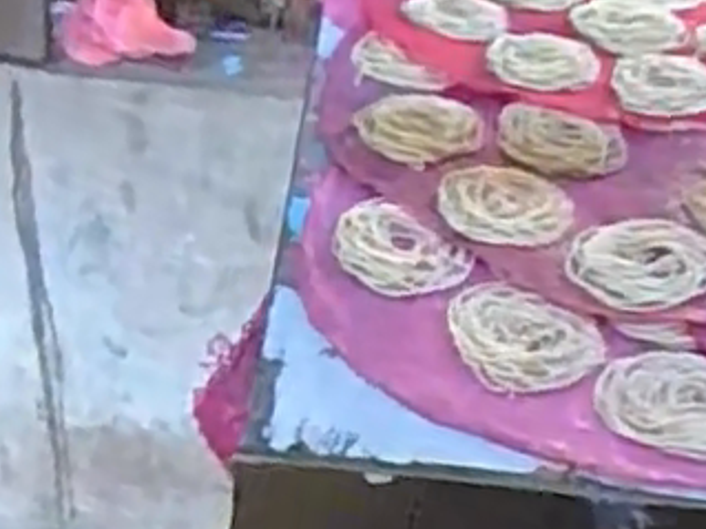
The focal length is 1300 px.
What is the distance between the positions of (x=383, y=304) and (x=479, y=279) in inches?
2.08

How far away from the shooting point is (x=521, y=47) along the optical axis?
82.2 cm

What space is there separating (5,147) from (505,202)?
713 mm

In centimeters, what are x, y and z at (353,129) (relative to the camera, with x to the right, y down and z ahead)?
(0.0, -7.8, 74.8)

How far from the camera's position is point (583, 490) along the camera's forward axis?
547 millimetres

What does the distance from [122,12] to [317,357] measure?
2.393 ft

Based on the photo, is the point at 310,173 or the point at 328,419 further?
the point at 310,173

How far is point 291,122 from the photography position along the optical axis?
3.904 feet

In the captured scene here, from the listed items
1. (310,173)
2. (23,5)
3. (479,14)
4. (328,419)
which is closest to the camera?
(328,419)

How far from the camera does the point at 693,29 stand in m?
0.854

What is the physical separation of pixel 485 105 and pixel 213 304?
0.681 meters

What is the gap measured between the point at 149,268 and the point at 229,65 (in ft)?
0.804

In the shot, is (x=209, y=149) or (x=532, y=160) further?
(x=209, y=149)

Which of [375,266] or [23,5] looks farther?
[23,5]

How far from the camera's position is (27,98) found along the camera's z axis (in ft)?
4.049

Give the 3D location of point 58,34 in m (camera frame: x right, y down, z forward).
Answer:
(-0.285, -0.223, 1.249)

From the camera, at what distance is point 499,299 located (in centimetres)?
63.7

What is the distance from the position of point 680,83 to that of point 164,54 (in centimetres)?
58.4

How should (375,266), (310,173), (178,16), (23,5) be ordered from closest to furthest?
1. (375,266)
2. (310,173)
3. (23,5)
4. (178,16)

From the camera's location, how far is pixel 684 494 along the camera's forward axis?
21.53 inches

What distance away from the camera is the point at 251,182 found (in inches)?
49.75

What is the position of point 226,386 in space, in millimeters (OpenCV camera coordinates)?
(-89, 86, 908)

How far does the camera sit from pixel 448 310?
24.89 inches
